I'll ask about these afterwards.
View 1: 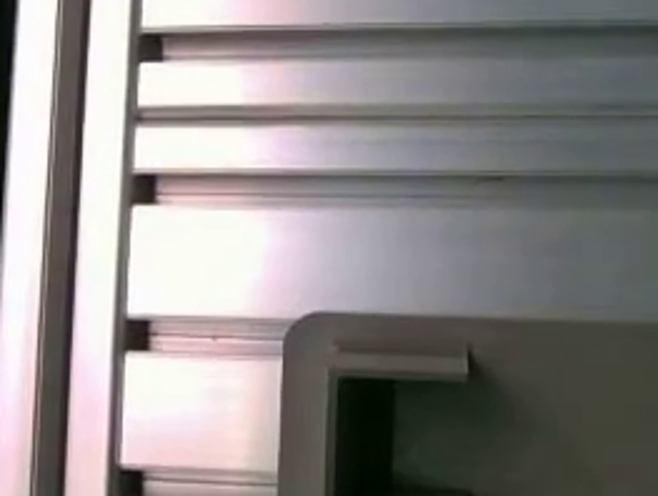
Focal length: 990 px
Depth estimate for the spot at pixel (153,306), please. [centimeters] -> 25.7 centimeters
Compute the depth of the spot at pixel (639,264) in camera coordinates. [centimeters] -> 25.2 centimeters
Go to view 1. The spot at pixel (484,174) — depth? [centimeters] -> 25.2 centimeters
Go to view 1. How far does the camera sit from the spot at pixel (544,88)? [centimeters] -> 25.2 centimeters
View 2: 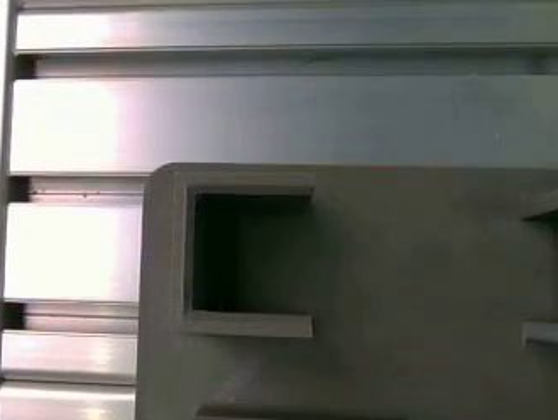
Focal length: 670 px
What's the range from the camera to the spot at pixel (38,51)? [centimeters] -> 19.6 centimeters
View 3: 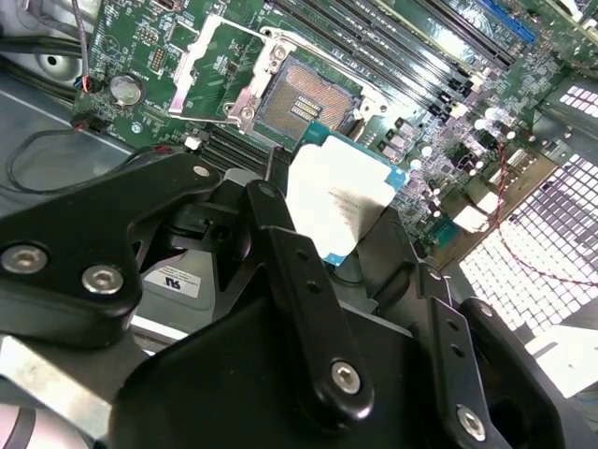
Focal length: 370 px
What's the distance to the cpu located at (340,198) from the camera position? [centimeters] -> 14.5 centimeters
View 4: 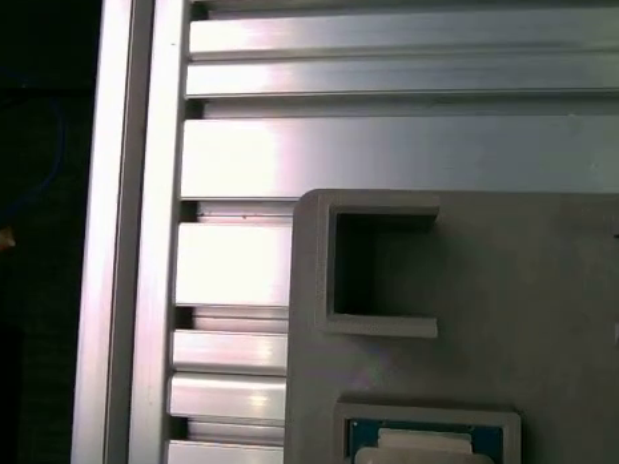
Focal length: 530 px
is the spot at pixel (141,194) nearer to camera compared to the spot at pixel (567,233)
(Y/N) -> N
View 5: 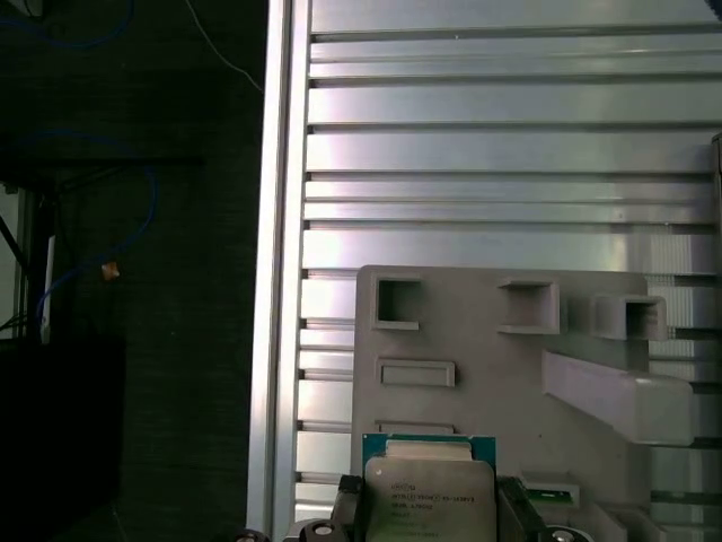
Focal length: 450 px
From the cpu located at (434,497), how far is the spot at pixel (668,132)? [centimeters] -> 34.7 centimeters
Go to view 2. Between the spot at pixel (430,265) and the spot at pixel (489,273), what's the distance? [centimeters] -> 1.7 centimeters
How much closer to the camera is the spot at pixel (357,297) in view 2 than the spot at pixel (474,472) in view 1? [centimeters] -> 5.4 centimeters
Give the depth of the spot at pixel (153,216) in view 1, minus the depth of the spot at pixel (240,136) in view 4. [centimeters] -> 6.9 centimeters
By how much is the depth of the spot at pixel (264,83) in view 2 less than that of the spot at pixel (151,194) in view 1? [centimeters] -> 6.2 centimeters
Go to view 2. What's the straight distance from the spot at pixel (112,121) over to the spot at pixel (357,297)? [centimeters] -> 8.8 centimeters
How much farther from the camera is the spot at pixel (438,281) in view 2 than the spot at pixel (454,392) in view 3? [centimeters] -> 12.7 centimeters
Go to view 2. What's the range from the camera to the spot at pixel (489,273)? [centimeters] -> 20.2 centimeters
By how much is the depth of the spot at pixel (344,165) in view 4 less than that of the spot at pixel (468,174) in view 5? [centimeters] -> 16.6 centimeters
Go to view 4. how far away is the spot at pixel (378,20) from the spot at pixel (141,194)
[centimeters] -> 10.5 centimeters
